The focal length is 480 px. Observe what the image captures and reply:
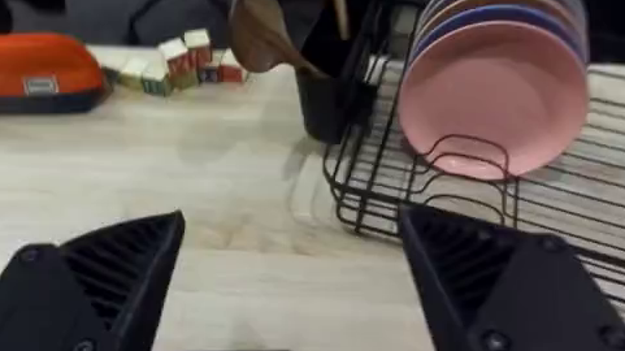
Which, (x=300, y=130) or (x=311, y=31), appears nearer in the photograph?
(x=311, y=31)

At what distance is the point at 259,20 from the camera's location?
1.279 ft

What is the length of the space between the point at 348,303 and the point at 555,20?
0.324 m

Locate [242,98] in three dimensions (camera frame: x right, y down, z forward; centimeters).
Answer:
(-9.2, -10.0, 61.1)

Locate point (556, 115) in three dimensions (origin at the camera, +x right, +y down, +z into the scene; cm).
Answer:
(24.1, -6.0, 48.5)

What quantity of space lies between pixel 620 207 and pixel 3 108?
2.377 feet

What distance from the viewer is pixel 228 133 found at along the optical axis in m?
0.574

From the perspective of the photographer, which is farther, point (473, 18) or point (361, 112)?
point (361, 112)

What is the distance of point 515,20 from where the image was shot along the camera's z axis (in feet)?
1.465

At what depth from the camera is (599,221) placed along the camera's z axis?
0.513 meters

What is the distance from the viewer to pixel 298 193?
523 mm

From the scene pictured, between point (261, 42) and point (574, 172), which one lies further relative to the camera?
point (574, 172)

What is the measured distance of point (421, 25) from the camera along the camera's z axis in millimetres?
531

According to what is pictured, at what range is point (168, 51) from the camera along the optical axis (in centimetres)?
57.5

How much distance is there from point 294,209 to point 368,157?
112mm

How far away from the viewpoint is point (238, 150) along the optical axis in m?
0.557

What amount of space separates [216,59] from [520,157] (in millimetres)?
381
